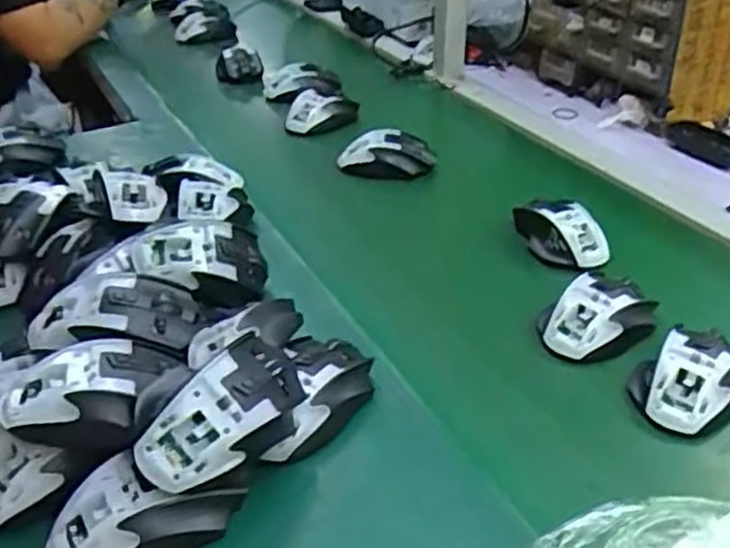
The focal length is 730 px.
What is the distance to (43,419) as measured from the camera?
456 mm

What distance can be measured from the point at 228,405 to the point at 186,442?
33 millimetres

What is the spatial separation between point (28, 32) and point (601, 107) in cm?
109.7

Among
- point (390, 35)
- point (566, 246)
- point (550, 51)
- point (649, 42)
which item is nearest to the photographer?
point (566, 246)

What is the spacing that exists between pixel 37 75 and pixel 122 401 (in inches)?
52.21

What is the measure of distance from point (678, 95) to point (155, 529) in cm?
84.2

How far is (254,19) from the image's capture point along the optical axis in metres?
1.566

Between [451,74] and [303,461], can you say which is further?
[451,74]

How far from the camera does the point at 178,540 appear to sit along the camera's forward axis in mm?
441

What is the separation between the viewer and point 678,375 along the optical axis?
538mm

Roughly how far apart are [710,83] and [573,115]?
0.609 feet

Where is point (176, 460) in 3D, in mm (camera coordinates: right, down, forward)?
(-113, 112, 446)

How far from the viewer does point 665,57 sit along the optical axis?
93.3 centimetres

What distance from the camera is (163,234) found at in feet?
2.045

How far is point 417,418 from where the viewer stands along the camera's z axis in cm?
54.9

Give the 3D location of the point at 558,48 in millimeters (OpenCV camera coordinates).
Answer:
(297, -345, 1104)

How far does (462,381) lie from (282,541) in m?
0.222

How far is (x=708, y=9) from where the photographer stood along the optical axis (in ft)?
2.945

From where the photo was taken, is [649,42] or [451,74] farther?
[451,74]

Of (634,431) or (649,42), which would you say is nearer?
(634,431)

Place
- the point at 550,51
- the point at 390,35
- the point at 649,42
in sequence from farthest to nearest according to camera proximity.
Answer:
the point at 390,35
the point at 550,51
the point at 649,42

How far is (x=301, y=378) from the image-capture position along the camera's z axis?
523 millimetres

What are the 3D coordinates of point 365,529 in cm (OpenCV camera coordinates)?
(0.1, 16.3, 46.8)
